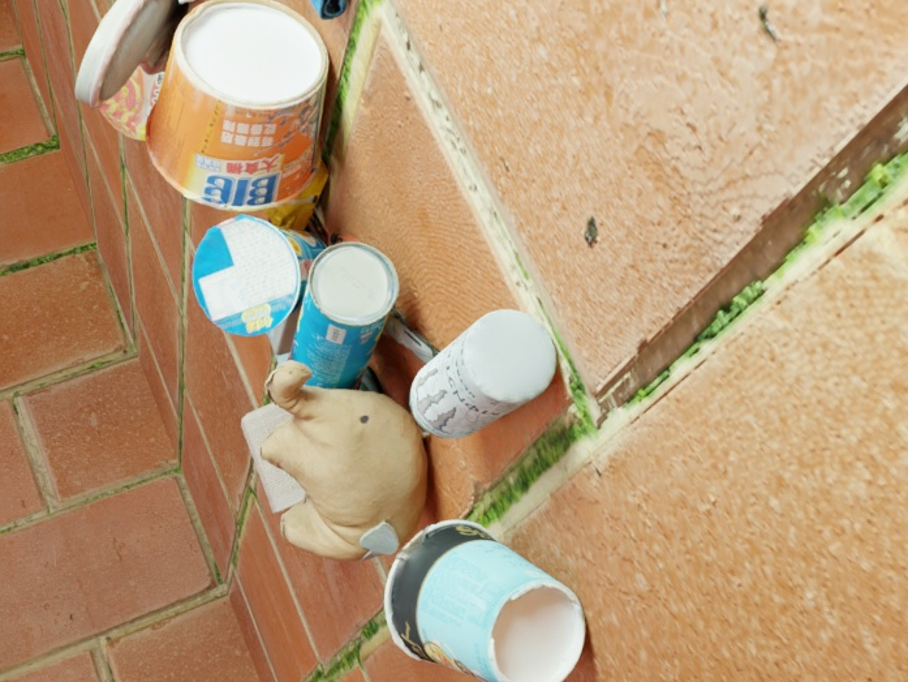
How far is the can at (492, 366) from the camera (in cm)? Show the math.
Edge pixels: (419, 425), (547, 329)
Actual span ≈ 10.4 cm
Span in pixels = sqrt((547 - 419)^2 + (425 - 329)^2) = 160 px
Focal length ≈ 1200 px
Depth = focal length * actual span / span in pixels = 1200 * 10.4 / 160 = 78.0 cm
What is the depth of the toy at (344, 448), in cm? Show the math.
Edge pixels: (307, 367), (307, 551)
Actual span ≈ 15.6 cm
Span in pixels = 551 - 367 = 184 px
Depth = focal length * actual span / span in pixels = 1200 * 15.6 / 184 = 101.7 cm
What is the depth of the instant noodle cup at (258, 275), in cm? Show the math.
Edge pixels: (271, 223), (220, 328)
Actual span ≈ 10.0 cm
Span in pixels = sqrt((271 - 220)^2 + (328 - 223)^2) = 117 px
Depth = focal length * actual span / span in pixels = 1200 * 10.0 / 117 = 102.6 cm
